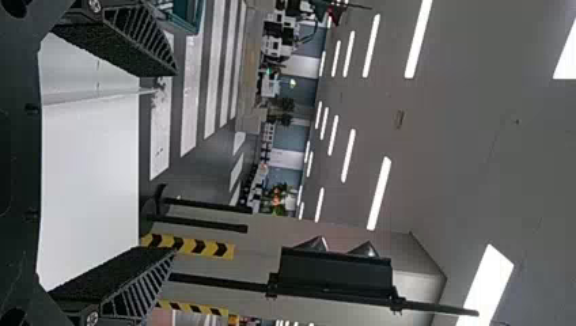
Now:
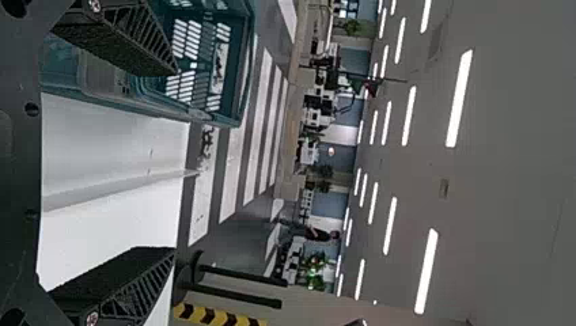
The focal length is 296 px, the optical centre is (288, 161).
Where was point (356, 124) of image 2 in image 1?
[318, 55]
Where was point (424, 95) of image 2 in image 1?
[387, 24]
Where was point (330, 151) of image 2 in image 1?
[292, 83]
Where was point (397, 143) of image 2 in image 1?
[358, 75]
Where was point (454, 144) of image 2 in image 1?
[412, 75]
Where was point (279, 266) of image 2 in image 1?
[243, 198]
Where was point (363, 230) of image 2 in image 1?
[323, 161]
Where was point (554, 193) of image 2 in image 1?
[494, 120]
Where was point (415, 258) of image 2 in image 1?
[369, 184]
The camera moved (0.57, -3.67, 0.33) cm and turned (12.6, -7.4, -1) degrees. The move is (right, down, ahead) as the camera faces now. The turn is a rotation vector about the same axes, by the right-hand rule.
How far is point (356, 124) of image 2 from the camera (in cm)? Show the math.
Same point in image 1: (318, 55)
Lens distortion: small
With the camera's turn undone = (318, 55) rotated by (-12.6, 7.4, 1) degrees = (356, 124)
Shift in x = 356 − 356 = 0 px, too small to triangulate
Depth by eye ≈ 1311.2 cm
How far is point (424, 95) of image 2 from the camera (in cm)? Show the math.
Same point in image 1: (387, 24)
Lens distortion: small
With the camera's turn undone = (387, 24) rotated by (-12.6, 7.4, 1) degrees = (424, 94)
Shift in y = 94 − 95 = -1 px, too small to triangulate
Depth by eye ≈ 546.8 cm
